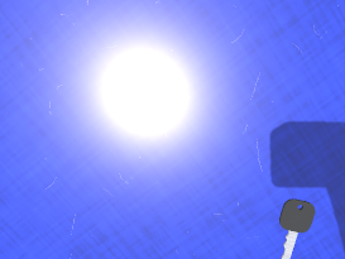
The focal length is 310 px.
Along the camera's viewing axis, the spot at pixel (x=111, y=48) is 8.7 inches out.
From where the picture was taken, the key seen at (x=294, y=223) is about 8.1 inches away.
Along the camera's viewing axis, the spot at pixel (x=14, y=77) is 9.1 inches out.
Along the camera's viewing axis, the spot at pixel (x=326, y=204) is 8.1 inches out.
Measured from the camera, the spot at pixel (x=312, y=241) is 8.2 inches away.
